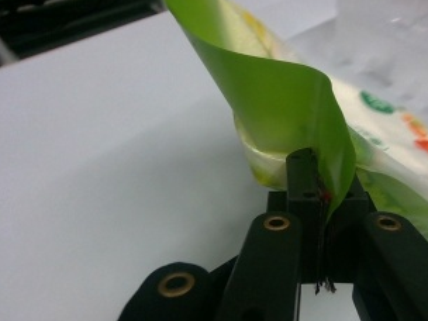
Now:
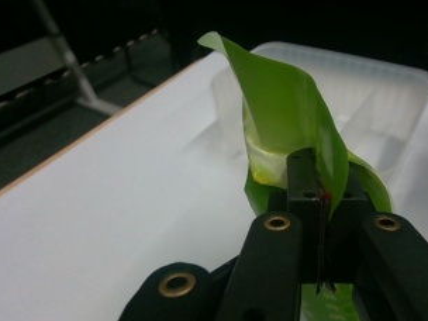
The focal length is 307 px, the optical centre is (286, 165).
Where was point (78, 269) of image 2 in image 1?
[148, 134]
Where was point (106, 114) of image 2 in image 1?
hidden
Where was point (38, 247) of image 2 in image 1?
[109, 101]
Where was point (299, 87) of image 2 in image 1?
moved
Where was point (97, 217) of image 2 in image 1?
[176, 88]
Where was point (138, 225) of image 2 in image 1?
[220, 107]
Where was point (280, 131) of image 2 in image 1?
moved
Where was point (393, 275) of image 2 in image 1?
on the gripper
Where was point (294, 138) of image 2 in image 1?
moved
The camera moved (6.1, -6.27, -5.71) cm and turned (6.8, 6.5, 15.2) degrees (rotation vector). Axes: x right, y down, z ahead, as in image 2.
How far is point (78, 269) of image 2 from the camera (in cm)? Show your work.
In image 1: (148, 134)
Lens distortion: small
Corrected for the turn = (148, 134) rotated by (-6.8, -6.5, -15.2) degrees = (105, 214)
Shift in y = 214 - 269 = -55 px
Pixels from centre = 214 - 165 = 49 px
Depth = (focal length × move down - pixels from centre × move ahead) / shift = (307 × (-6.27) - 49 × (-5.71)) / (-55) = (-1924.89 - (-279.79)) / (-55) = -1645.1 / (-55) = 29.9 cm
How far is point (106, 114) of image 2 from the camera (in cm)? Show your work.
In image 1: hidden, so can't triangulate
Depth by eye ≈ 163.7 cm
